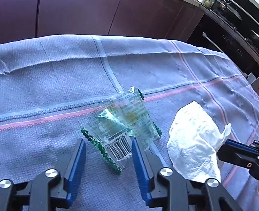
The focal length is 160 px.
**nearer the camera? the spot at (64, 30) or the checked tablecloth at pixel (23, 95)**
The checked tablecloth at pixel (23, 95)

**nearer the camera? the spot at (60, 175) or the spot at (176, 44)**
The spot at (60, 175)

**nearer the camera? the spot at (152, 100) or the spot at (196, 43)**
The spot at (152, 100)

**nearer the camera? the spot at (76, 73) or the spot at (210, 116)**
The spot at (76, 73)

**Next, the distance between the spot at (60, 175) and the checked tablecloth at pixel (23, 95). I need it in millimeters.**
93 millimeters

**Determine the distance from the spot at (76, 73) to the spot at (176, 44). I need it in millimeters.**
229 millimeters

